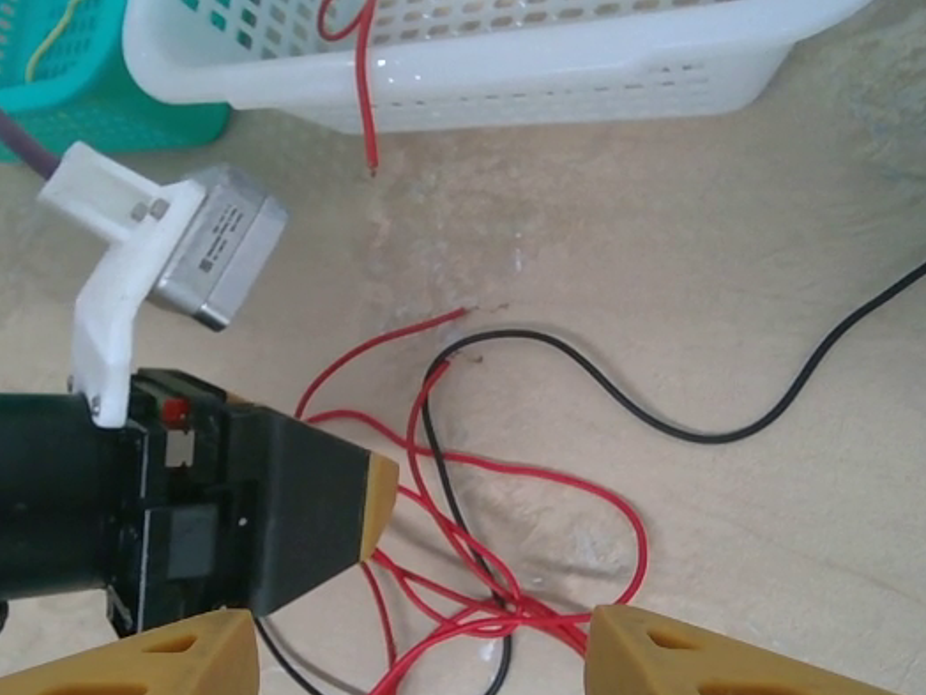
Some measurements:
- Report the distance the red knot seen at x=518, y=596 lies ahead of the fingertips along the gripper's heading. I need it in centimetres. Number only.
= 13.6
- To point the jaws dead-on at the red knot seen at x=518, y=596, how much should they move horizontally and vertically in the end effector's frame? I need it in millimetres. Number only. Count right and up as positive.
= [37, -120]
